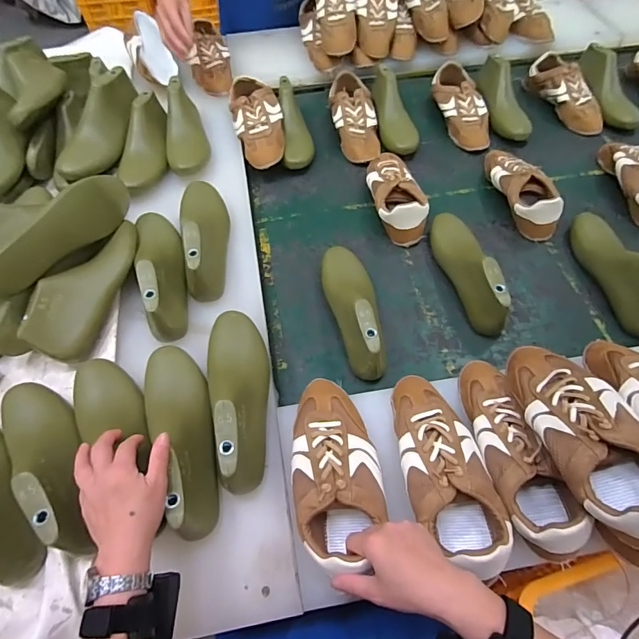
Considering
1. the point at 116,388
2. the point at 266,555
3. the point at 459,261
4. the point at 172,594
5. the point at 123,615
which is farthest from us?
the point at 459,261

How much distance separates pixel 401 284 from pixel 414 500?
1.294 ft

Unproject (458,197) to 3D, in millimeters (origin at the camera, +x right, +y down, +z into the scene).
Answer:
(286, -247, 851)

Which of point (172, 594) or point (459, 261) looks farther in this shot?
point (459, 261)

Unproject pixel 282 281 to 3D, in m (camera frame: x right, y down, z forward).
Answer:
(-0.067, -0.067, 0.748)

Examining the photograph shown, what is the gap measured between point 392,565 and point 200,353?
1.244 ft

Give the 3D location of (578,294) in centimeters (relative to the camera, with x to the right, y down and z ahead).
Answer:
(45.4, -4.2, 72.0)

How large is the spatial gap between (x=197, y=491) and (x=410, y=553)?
0.245 meters

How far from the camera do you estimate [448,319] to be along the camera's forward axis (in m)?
0.690

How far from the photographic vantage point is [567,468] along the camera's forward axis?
1.367ft

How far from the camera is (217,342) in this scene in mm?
575

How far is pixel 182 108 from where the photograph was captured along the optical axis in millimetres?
863

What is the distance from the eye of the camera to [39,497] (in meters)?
0.425

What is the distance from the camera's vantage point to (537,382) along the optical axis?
49.4 cm

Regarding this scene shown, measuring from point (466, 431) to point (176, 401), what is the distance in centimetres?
37.4

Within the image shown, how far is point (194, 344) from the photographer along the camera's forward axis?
615 millimetres

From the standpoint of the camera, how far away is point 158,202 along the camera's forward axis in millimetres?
789

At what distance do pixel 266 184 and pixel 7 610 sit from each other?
0.801 m

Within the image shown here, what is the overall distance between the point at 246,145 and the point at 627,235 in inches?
30.91

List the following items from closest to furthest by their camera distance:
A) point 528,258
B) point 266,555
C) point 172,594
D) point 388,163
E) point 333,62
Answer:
point 172,594
point 266,555
point 528,258
point 388,163
point 333,62

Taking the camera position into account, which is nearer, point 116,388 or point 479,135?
point 116,388

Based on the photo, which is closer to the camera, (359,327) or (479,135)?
(359,327)

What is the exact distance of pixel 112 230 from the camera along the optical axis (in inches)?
26.29
